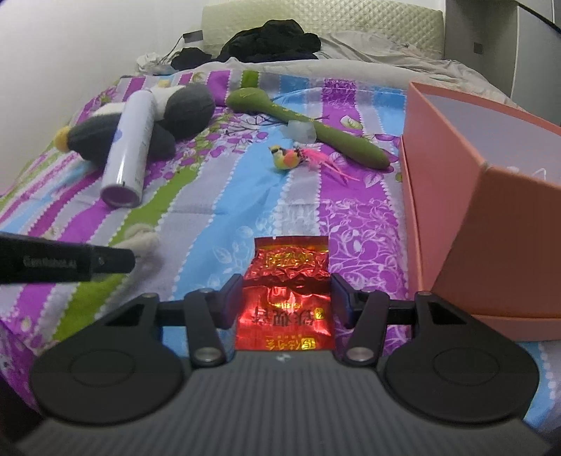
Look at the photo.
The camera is 157 mm above the bed.
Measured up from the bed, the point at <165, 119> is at 60 mm.
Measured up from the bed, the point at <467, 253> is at 73 mm.
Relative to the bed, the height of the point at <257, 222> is 0 mm.
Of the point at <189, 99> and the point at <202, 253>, the point at <189, 99> is higher.
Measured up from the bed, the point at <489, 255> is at 74 mm.
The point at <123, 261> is 31 mm above the bed.
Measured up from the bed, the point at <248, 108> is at 15 mm.
